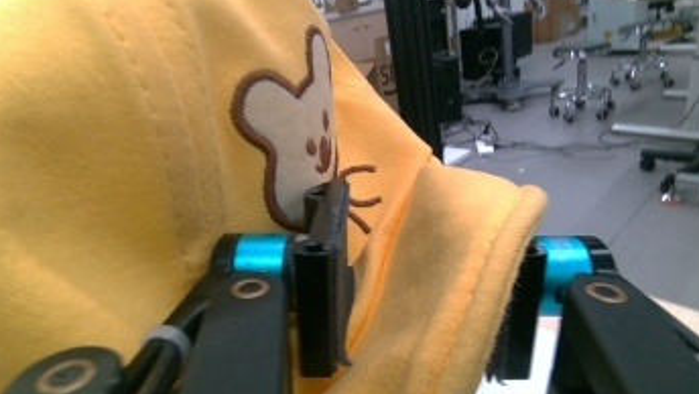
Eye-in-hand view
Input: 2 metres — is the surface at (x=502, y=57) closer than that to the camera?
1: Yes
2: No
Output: 2
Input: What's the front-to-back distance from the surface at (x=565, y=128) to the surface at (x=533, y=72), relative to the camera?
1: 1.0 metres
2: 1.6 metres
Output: 1
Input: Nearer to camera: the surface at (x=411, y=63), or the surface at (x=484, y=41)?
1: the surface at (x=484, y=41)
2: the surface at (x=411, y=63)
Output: 2
